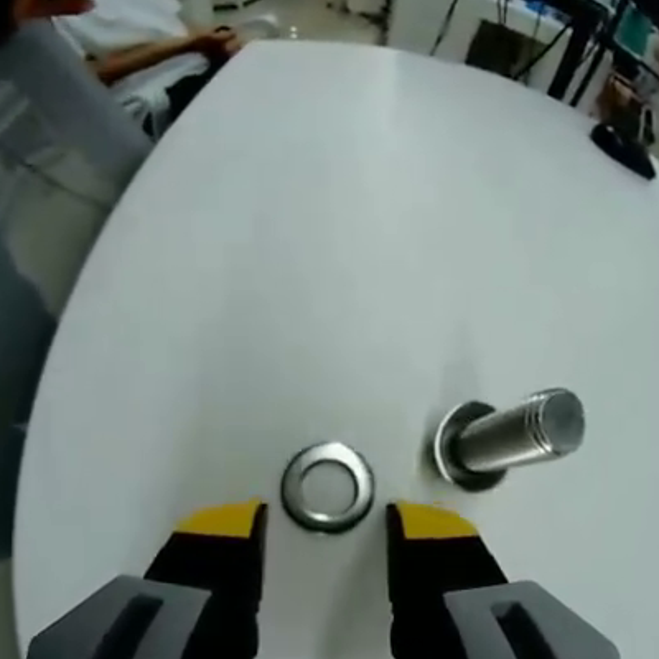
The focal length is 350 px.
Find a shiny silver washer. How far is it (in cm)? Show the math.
Position in the image: (340, 453)
Edge pixels: (282, 487), (373, 487)
Size in the image = 373 - 282 = 91 px
Real size ≈ 3.5 cm
Distance from the camera = focal length × real size / size in the image = 350 × 3.5 / 91 = 13.5 cm
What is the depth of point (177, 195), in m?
0.187
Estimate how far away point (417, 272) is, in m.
0.165
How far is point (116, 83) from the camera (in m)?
0.512
